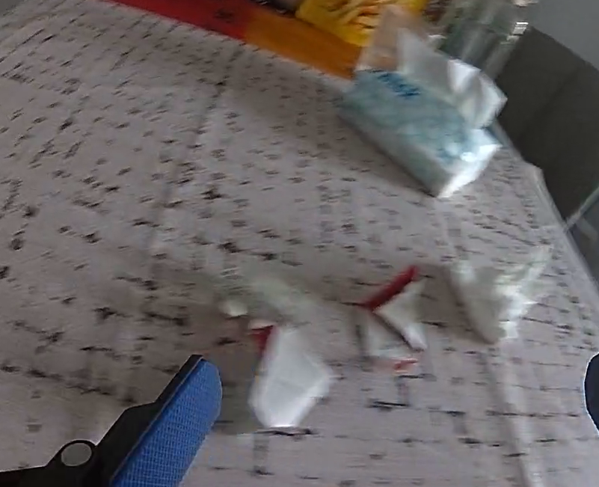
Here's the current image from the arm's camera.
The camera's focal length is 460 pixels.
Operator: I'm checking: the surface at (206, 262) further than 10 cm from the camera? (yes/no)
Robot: yes
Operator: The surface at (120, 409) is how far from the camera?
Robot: The surface at (120, 409) sits about 18.2 cm away.
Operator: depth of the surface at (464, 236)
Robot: Maybe 38.5 cm.
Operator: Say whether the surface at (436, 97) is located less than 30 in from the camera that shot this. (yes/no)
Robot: yes
